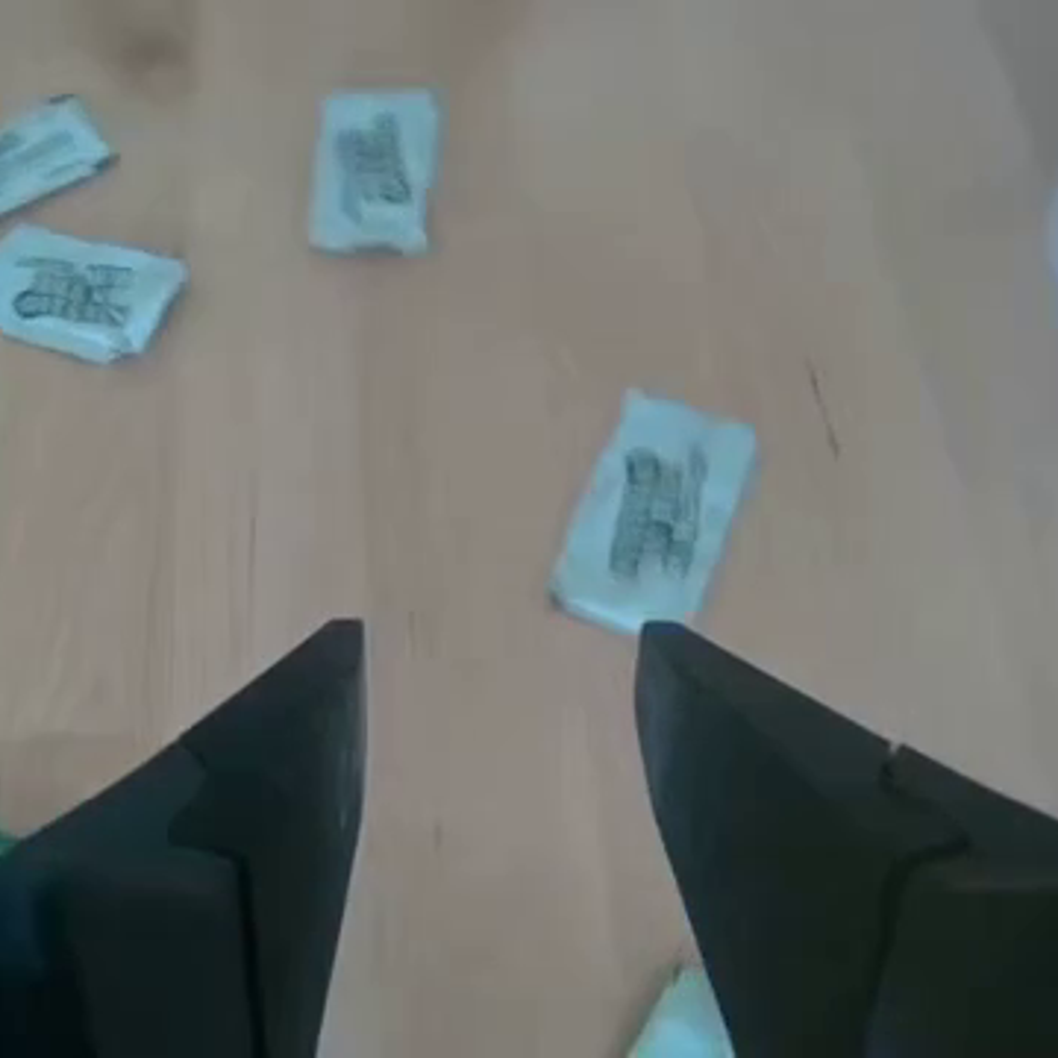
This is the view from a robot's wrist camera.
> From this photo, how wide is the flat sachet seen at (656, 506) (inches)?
Approx. 1.3 in
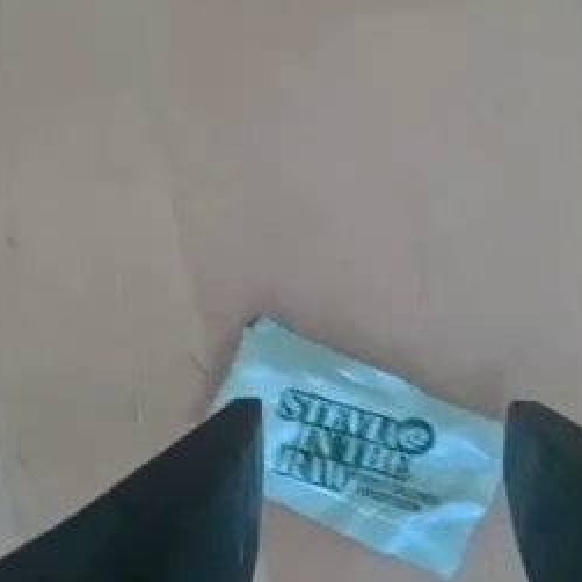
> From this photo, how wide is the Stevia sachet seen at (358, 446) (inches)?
Approx. 1.3 in
